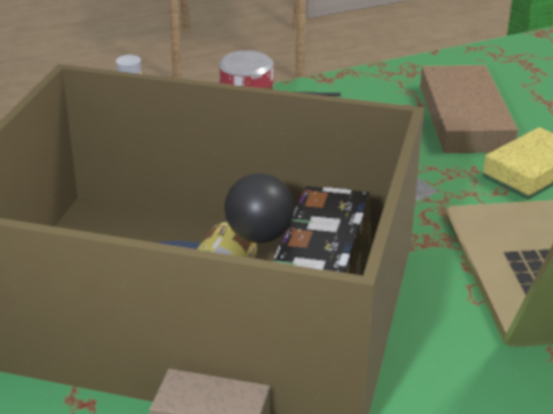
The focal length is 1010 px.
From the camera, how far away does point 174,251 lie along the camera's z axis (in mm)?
806

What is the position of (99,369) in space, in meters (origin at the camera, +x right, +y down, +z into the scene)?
(-0.158, 0.145, 0.899)

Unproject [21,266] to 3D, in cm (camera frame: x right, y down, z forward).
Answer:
(-21.8, 5.1, 85.5)

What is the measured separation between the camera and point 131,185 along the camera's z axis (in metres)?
1.148

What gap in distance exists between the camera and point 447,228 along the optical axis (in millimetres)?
1136

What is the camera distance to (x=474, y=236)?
110.2 cm

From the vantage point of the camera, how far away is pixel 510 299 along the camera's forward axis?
101.2 centimetres

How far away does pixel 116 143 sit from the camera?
3.680 feet

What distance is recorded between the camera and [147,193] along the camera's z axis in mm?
1149

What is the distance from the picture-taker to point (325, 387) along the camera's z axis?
2.759ft
